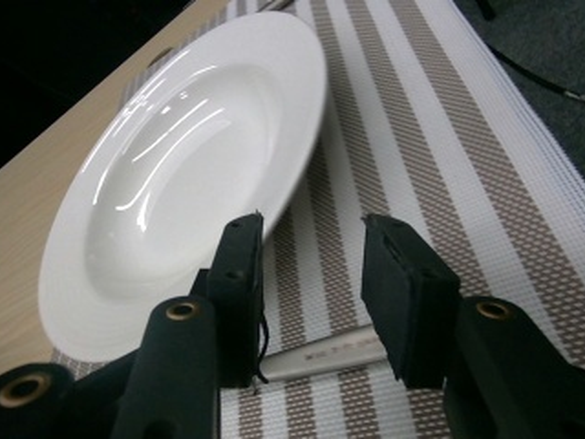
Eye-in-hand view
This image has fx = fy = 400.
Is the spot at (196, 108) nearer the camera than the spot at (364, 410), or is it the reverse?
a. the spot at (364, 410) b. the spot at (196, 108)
a. the spot at (364, 410)
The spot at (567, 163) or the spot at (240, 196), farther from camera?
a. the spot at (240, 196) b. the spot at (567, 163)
a. the spot at (240, 196)
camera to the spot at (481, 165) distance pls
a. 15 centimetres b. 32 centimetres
a. 15 centimetres
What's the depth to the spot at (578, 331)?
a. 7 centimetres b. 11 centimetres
b. 11 centimetres
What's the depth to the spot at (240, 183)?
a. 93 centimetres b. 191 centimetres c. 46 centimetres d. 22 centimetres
d. 22 centimetres
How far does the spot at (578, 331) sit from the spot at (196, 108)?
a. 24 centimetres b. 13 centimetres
a. 24 centimetres
